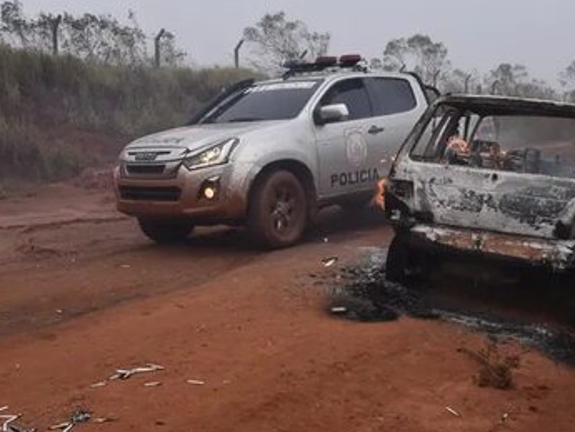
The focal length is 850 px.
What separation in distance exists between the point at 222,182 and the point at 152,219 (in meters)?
1.04

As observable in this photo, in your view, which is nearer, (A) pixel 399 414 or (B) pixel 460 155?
(A) pixel 399 414

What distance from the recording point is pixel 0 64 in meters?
17.1

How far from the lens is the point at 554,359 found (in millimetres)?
5310

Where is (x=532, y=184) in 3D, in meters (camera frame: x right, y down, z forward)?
(1.77, -0.23, 6.04)

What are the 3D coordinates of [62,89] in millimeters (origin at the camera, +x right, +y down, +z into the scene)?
(-4777, -2705, 18494)

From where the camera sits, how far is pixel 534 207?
5.97m

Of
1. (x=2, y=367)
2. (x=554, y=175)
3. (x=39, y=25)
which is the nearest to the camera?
(x=2, y=367)

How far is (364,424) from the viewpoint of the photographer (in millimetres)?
4167

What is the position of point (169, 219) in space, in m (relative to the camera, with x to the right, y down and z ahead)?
(-1.14, 0.03, 8.36)

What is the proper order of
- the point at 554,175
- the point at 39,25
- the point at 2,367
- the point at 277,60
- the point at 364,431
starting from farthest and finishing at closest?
the point at 277,60
the point at 39,25
the point at 554,175
the point at 2,367
the point at 364,431

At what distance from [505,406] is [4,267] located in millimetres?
5171

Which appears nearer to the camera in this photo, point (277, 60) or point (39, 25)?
point (39, 25)

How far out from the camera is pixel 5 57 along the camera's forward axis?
17.3 meters

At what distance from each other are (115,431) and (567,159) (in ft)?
16.8

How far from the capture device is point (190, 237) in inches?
378

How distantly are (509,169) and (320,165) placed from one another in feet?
7.97

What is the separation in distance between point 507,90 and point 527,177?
27.9m

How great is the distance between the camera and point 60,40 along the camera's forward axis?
19.7m

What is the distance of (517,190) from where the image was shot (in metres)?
6.08

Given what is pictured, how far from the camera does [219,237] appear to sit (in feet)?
31.3

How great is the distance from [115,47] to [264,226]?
14.0 m

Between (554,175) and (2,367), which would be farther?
(554,175)
